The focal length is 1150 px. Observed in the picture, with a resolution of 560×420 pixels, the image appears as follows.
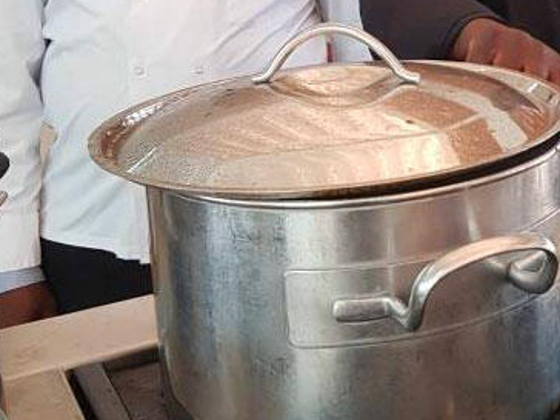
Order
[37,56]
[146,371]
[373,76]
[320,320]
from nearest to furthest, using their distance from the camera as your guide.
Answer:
[320,320]
[373,76]
[146,371]
[37,56]

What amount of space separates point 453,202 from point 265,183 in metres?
0.13

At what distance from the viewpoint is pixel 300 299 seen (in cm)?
80

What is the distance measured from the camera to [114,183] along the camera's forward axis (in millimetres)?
2169

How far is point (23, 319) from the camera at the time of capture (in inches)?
87.3

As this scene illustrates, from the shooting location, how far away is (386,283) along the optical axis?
782 mm

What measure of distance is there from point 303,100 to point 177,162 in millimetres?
128

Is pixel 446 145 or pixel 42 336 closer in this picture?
pixel 446 145

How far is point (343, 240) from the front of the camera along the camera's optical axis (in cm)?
78

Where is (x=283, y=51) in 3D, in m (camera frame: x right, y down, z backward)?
(0.00, -0.13, -0.95)

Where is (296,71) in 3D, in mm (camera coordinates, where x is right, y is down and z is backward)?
(14, -120, -1004)

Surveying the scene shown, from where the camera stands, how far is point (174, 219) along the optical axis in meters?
0.87

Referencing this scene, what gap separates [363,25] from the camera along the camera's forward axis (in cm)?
188

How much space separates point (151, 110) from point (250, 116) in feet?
0.44

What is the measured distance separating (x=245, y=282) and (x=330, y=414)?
108 mm

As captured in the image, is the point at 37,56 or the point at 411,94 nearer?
the point at 411,94

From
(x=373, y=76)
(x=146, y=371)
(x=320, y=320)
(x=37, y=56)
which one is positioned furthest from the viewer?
(x=37, y=56)

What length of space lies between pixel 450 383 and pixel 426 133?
0.58 feet

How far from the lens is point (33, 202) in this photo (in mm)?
2252

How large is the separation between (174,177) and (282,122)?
3.9 inches

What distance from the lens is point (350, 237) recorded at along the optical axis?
2.54 ft

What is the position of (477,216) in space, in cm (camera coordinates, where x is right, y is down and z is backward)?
(14, 1, -80)

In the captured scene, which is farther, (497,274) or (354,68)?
(354,68)
